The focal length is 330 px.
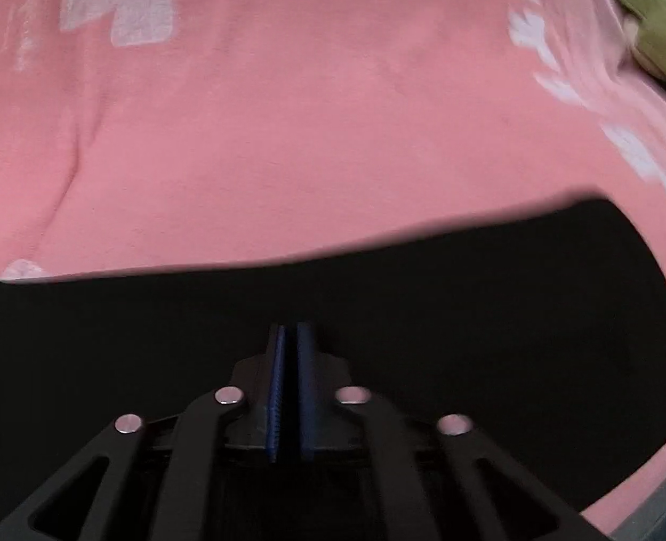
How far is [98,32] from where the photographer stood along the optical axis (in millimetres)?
277

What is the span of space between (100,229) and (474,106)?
30.7 cm

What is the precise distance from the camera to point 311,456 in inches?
2.52

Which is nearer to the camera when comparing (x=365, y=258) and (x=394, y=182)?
(x=365, y=258)

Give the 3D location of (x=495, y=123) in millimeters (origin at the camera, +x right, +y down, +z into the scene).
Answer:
(128, -109, 214)

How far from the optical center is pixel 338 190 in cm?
17.8

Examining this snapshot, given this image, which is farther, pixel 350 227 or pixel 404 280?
pixel 350 227

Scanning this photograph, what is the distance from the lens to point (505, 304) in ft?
0.385

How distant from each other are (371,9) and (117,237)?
37.1 centimetres

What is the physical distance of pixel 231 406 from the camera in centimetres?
7.0

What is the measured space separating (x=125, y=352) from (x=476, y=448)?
0.128 meters

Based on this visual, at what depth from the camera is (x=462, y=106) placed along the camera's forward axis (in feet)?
0.760

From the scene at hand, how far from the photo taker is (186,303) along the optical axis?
127mm

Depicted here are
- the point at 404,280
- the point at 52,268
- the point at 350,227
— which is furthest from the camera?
the point at 52,268

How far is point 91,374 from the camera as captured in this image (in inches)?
4.26

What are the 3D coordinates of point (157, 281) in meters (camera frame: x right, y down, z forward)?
(-0.080, 0.006, 0.137)

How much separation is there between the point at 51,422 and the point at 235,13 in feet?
1.382

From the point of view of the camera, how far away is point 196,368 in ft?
0.363

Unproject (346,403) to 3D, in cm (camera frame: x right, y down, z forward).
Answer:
(0.4, 3.1, 7.4)

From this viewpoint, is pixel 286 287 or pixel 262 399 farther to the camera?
pixel 286 287

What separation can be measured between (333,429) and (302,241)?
0.339 feet

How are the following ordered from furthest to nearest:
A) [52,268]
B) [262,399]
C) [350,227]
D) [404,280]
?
1. [52,268]
2. [350,227]
3. [404,280]
4. [262,399]

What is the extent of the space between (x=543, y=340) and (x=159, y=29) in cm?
48.4
